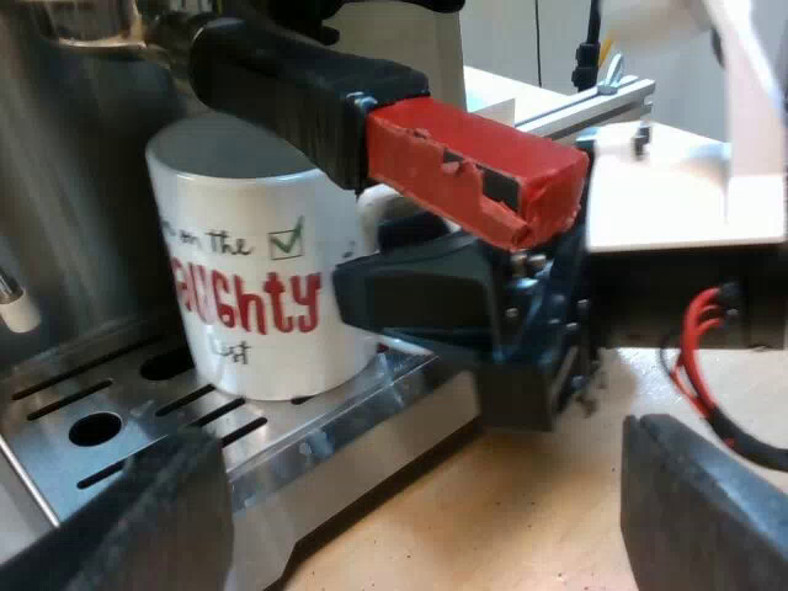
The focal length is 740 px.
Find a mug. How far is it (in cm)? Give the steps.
Location: (253, 294)
Opposite edges: (172, 273), (376, 228)
Size in the image = √((376 - 172)² + (273 - 228)²) = 209 px
Physical size ≈ 7.6 cm
Depth = focal length × physical size / size in the image = 740 × 7.6 / 209 = 26.9 cm
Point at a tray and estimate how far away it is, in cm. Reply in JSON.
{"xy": [112, 425], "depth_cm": 29.3}
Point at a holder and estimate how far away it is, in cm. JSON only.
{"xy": [479, 166], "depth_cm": 14.2}
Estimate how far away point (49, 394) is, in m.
0.302
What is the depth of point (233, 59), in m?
0.195
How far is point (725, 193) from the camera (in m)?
0.202
